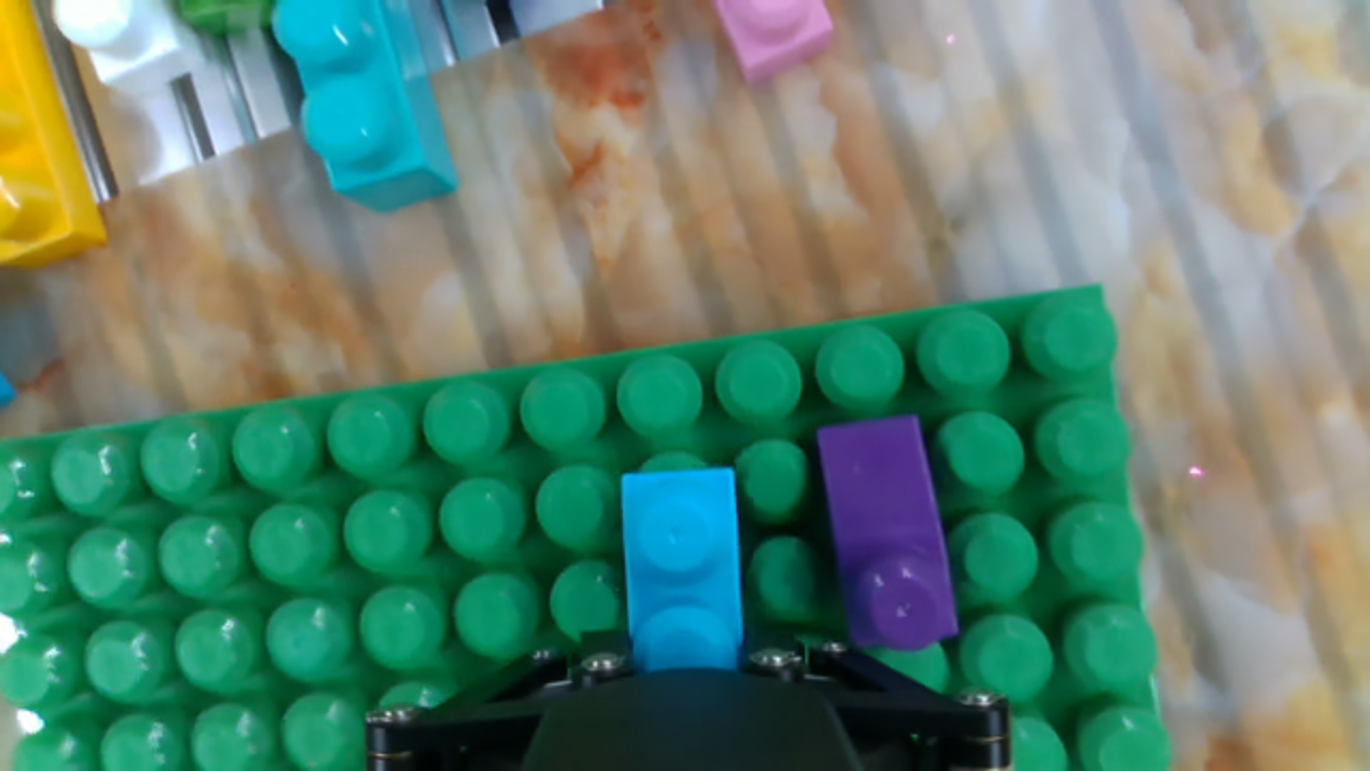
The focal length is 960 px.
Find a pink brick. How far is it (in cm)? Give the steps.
Position in the image: (778, 35)
Edges: (731, 40), (829, 40)
Span in the image = 829 - 731 = 98 px
Real span ≈ 3.4 cm
Distance = focal length * real span / span in the image = 960 * 3.4 / 98 = 33.3 cm
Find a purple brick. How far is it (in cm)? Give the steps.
Position in the image: (883, 502)
Edges: (870, 422), (907, 650)
Span in the image = sqrt((907 - 870)^2 + (650 - 422)^2) = 231 px
Real span ≈ 6.8 cm
Distance = focal length * real span / span in the image = 960 * 6.8 / 231 = 28.3 cm
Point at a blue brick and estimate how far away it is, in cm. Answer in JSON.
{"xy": [373, 121], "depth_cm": 29.5}
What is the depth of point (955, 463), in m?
0.298
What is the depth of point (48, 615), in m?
0.331
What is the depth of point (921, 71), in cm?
34.0
